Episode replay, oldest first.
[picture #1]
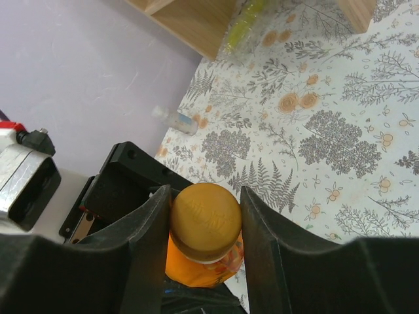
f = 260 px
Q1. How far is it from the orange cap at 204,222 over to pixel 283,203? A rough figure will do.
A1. Approximately 313 millimeters

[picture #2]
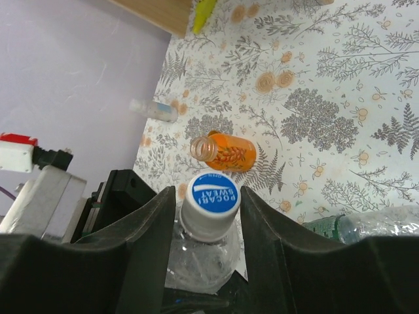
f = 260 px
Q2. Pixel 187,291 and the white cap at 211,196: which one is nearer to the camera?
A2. The white cap at 211,196

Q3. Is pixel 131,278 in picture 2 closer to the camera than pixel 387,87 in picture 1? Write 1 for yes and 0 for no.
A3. 1

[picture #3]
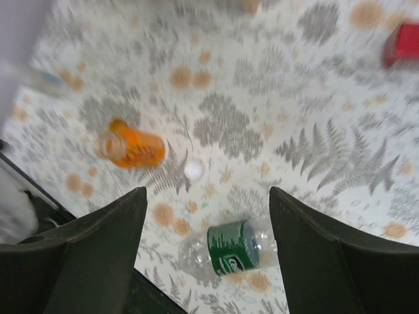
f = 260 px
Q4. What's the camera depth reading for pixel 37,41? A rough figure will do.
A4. Approximately 605 millimeters

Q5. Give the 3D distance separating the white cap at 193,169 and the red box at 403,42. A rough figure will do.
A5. Approximately 321 millimeters

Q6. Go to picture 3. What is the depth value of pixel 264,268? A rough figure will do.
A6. Approximately 381 millimeters

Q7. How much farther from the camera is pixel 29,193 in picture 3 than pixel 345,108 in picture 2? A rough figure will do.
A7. 174 millimeters

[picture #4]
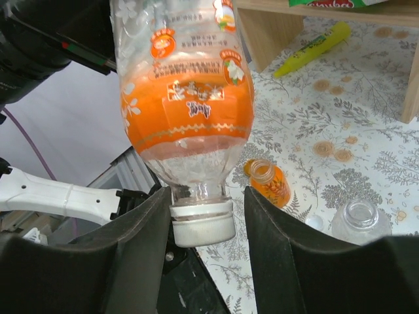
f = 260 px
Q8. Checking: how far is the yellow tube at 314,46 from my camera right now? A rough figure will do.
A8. Approximately 648 millimeters

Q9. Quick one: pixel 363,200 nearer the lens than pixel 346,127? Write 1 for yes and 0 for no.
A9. 1

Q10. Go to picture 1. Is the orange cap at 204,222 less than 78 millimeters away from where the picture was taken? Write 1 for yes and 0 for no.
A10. 0

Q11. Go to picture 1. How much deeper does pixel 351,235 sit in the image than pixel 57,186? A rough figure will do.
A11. Approximately 144 millimeters

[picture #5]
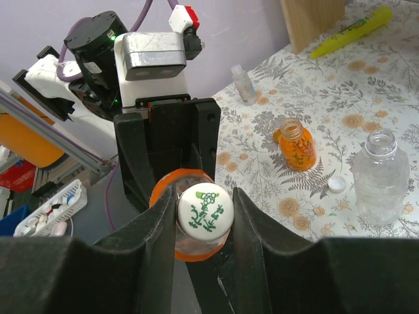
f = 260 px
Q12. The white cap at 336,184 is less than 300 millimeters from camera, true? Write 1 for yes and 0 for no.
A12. 0

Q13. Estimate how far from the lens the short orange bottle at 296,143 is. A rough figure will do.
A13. Approximately 477 millimeters

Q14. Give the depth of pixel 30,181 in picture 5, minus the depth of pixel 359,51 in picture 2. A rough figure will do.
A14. 1279 millimeters

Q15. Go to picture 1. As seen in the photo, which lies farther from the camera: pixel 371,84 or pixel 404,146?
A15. Pixel 371,84

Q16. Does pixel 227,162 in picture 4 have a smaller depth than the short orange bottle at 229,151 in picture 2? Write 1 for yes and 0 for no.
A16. 1

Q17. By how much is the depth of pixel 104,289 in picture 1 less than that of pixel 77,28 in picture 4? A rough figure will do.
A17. 103 millimeters

